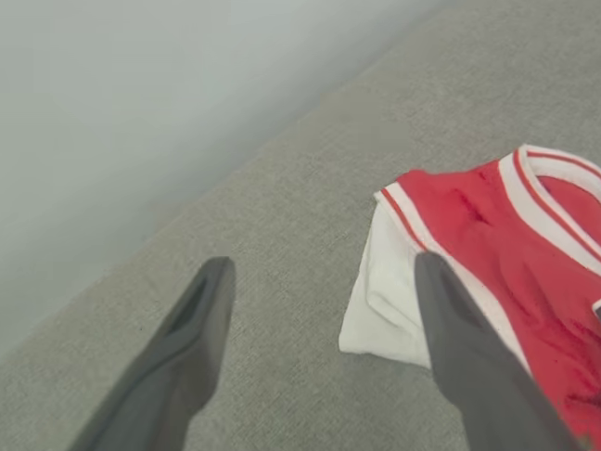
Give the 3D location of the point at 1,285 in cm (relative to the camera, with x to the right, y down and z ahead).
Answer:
(-25.8, 5.2, 41.4)

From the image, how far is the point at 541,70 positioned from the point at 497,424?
0.330 m

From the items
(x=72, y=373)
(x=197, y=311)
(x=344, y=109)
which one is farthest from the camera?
(x=344, y=109)

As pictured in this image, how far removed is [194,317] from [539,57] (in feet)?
1.140

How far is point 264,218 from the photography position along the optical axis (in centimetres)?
29.9

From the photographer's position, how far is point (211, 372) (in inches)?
3.37

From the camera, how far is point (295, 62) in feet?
1.590

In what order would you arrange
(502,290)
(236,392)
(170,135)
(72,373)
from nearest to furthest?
(502,290), (236,392), (72,373), (170,135)

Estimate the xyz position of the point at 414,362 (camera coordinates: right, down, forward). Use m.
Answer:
(0.057, 0.068, 0.220)

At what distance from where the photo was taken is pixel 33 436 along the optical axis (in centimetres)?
25.1

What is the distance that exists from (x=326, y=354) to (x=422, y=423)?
58 mm

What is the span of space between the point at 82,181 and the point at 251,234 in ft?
0.644

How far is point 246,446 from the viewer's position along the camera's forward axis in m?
0.220

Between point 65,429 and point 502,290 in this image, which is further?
point 65,429

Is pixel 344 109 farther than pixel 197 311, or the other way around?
pixel 344 109

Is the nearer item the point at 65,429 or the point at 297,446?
the point at 297,446

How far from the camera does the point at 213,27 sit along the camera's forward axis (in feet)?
1.317

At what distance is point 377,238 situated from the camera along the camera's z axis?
0.847 ft

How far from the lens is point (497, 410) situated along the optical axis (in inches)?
2.52

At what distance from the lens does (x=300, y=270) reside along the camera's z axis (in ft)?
0.881

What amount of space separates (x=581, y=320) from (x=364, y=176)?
0.159 meters

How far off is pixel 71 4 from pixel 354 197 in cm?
23.2

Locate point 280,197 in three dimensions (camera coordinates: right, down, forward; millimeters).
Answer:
(-13, -19, 307)
